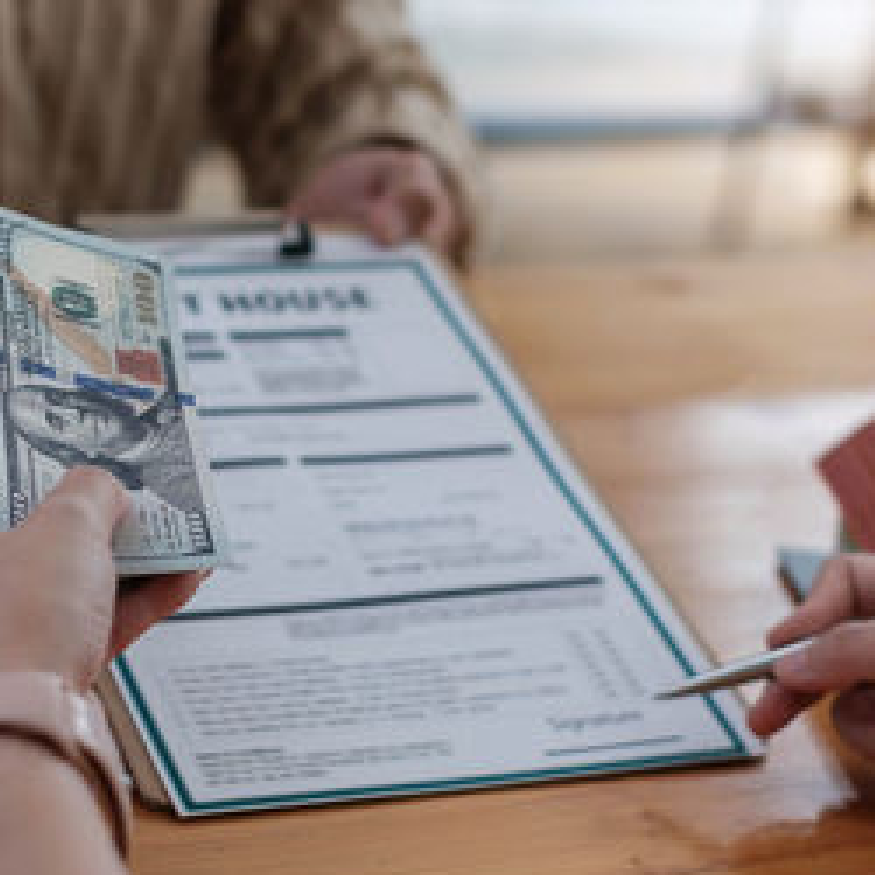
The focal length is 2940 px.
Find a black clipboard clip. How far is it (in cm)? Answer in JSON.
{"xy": [208, 225], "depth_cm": 134.4}
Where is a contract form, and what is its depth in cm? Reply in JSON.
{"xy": [393, 561], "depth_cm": 113.2}
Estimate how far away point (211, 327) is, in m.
1.257
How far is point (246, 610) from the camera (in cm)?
109.4
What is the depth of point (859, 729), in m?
1.046
